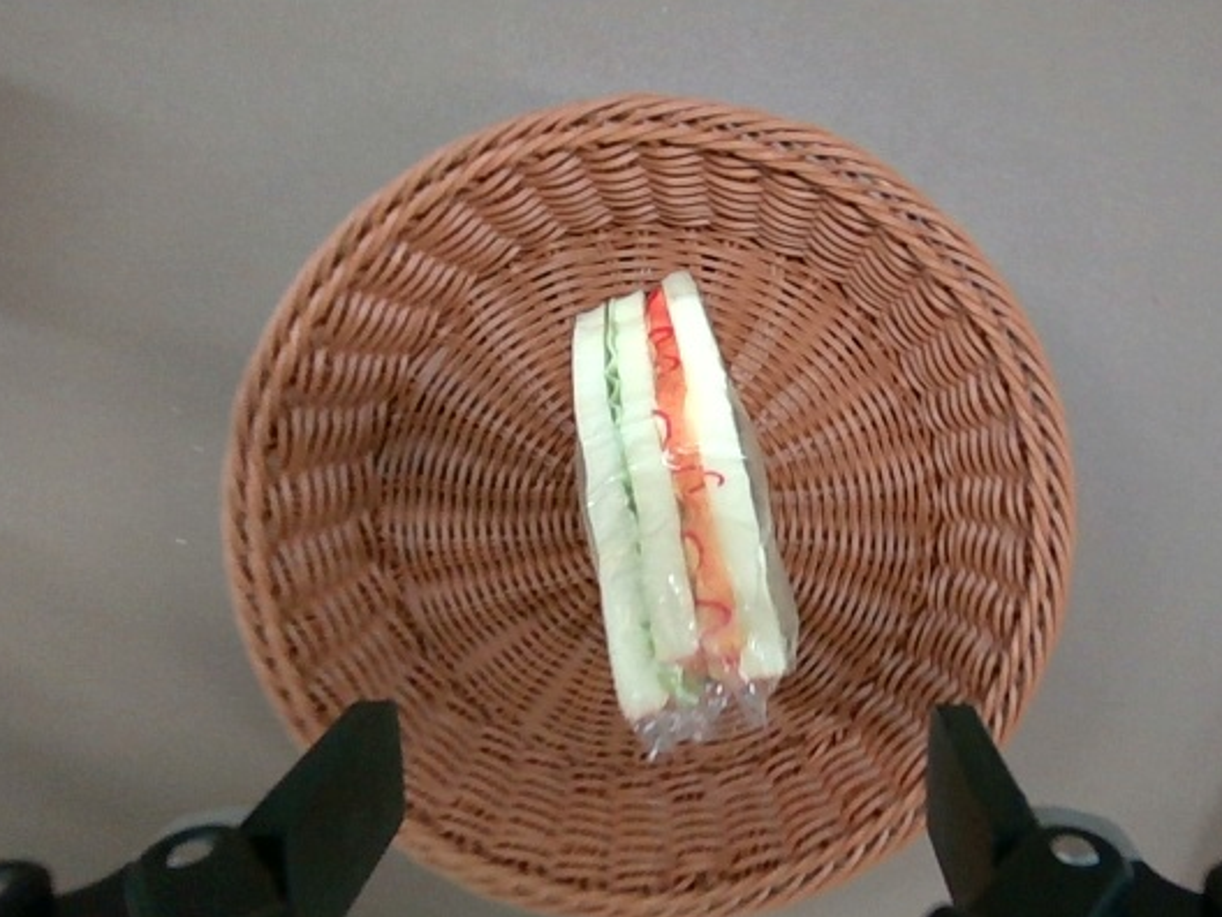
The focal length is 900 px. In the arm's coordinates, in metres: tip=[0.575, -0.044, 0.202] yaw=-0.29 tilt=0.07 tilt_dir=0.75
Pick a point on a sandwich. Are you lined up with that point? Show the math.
Sandwich: pixel (679, 524)
Spot straight below the gripper: (680, 593)
Offset right in the image ~ -0.001 m
Offset up in the image ~ 0.016 m
Image right, in the arm's axes = (cos(yaw), sin(yaw)) = (cos(-0.29), sin(-0.29)) = (0.958, -0.286)
Image up, in the arm's axes = (-sin(yaw), cos(yaw)) = (0.286, 0.958)
Move = offset right * image right + offset up * image up = -0.001 * (0.958, -0.286) + 0.016 * (0.286, 0.958) = (0.004, 0.016) m
Goal = tip + move = (0.575, -0.044) + (0.004, 0.016) = (0.579, -0.028) m
Length of the move = sqrt(0.004**2 + 0.016**2) = 0.016 m
Lined up (within 0.02 m)? 0.016 < 0.02, so yes
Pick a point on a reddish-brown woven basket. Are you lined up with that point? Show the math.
Reddish-brown woven basket: pixel (963, 350)
Spot straight below the gripper: (680, 593)
Offset right in the image ~ 0.099 m
Offset up in the image ~ 0.064 m
Image right, in the arm's axes = (cos(yaw), sin(yaw)) = (cos(-0.29), sin(-0.29)) = (0.958, -0.286)
Image up, in the arm's axes = (-sin(yaw), cos(yaw)) = (0.286, 0.958)
Move = offset right * image right + offset up * image up = 0.099 * (0.958, -0.286) + 0.064 * (0.286, 0.958) = (0.113, 0.033) m
Goal = tip + move = (0.575, -0.044) + (0.113, 0.033) = (0.688, -0.011) m
Length of the move = sqrt(0.113**2 + 0.033**2) = 0.118 m
Lined up (within 0.02 m)? 0.118 >= 0.02, so no
